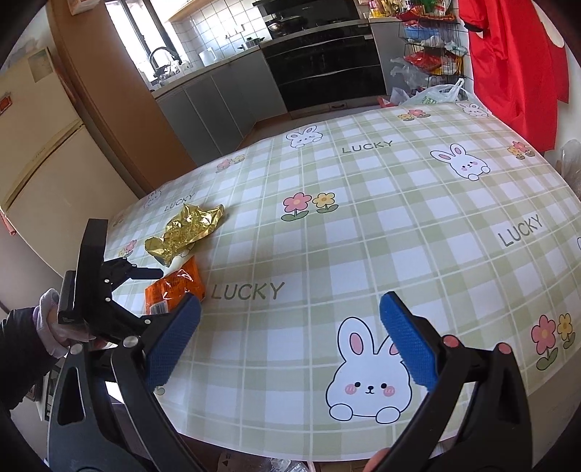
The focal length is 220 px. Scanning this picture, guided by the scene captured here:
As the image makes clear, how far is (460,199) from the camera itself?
0.221 metres

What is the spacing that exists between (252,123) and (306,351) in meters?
2.074

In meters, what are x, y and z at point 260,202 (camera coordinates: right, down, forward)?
(-0.048, -0.047, 0.348)

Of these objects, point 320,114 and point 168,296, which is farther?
point 320,114

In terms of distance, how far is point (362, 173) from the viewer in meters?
0.314

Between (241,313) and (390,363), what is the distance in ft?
0.524

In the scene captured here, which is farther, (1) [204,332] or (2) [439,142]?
(2) [439,142]

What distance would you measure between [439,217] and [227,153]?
1.554 meters

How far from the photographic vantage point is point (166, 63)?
4.656ft

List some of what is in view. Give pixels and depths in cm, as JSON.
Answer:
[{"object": "black oven", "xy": [322, 65], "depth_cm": 146.0}]

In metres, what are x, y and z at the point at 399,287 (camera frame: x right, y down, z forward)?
(0.102, 0.052, 0.190)

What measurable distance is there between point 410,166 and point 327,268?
8.04 inches

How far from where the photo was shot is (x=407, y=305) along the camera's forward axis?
0.176 m

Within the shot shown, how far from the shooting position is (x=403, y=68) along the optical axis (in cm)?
99.7

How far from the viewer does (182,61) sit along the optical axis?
5.515 feet

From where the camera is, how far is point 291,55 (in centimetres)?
141.7

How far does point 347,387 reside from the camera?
0.485 feet

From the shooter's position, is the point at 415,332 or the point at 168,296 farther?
the point at 168,296
